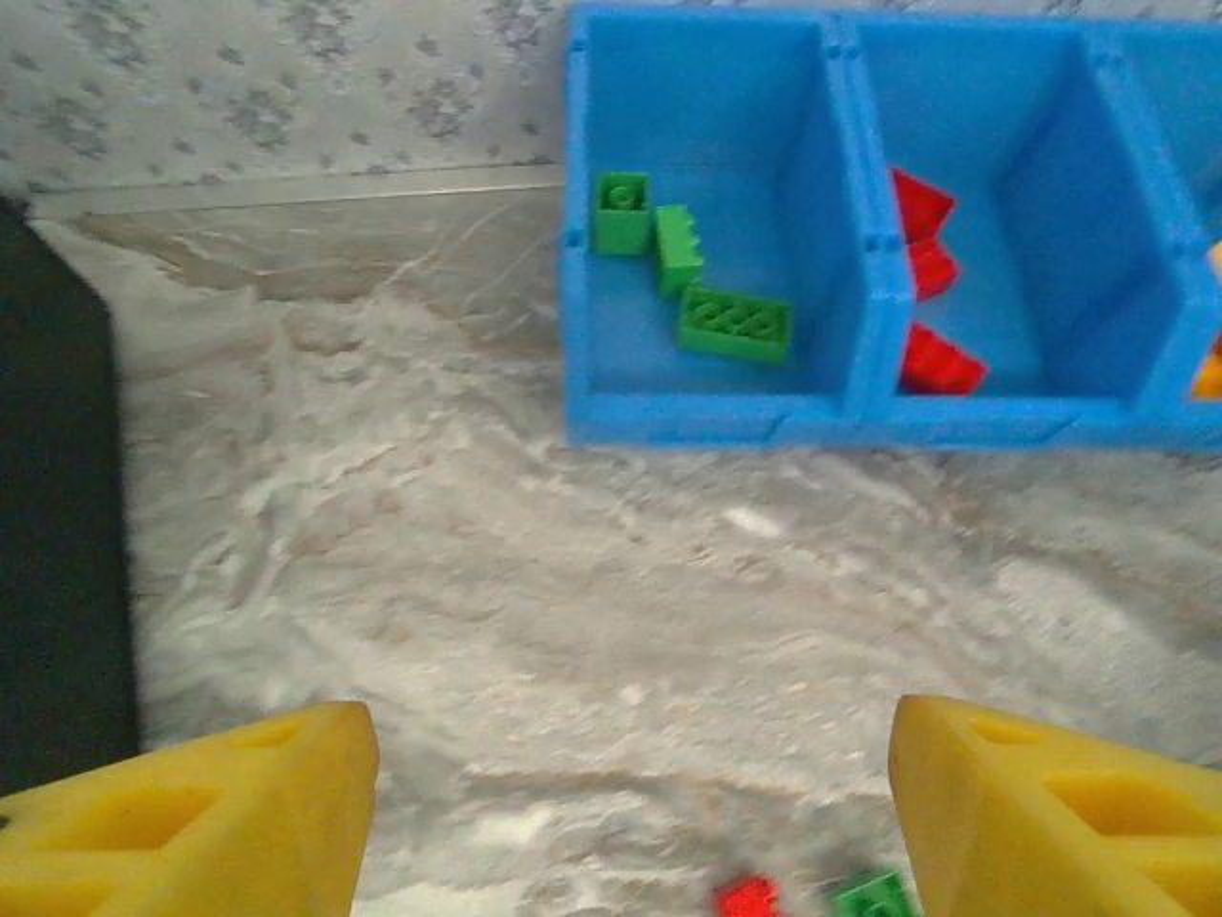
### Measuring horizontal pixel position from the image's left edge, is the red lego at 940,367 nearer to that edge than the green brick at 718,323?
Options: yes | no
no

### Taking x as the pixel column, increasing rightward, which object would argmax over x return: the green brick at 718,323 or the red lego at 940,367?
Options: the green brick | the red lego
the red lego

